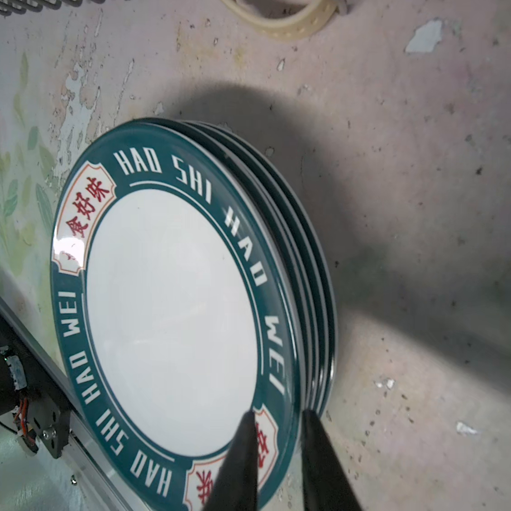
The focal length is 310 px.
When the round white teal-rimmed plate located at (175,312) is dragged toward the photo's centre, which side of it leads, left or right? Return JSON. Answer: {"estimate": "right"}
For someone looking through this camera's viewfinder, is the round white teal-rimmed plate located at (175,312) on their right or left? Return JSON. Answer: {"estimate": "left"}
